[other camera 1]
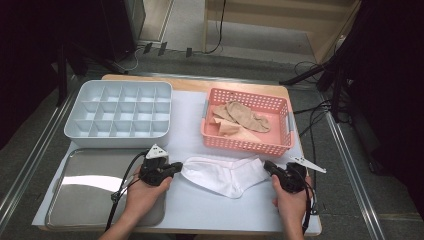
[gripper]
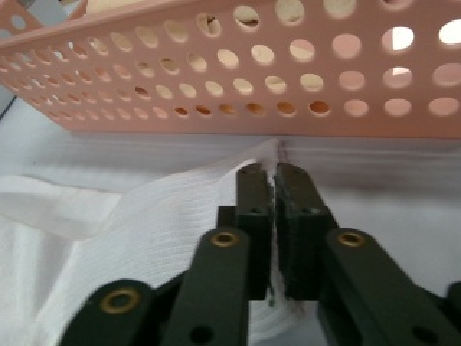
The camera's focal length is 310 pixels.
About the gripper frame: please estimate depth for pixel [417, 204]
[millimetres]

approx. 116 mm

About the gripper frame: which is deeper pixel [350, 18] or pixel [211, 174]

pixel [211, 174]

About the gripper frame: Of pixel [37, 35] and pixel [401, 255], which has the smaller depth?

pixel [401, 255]

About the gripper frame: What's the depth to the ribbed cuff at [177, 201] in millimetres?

approx. 156 mm

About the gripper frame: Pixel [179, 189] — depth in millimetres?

approx. 164 mm

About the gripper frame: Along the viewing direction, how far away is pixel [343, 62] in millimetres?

approx. 105 mm

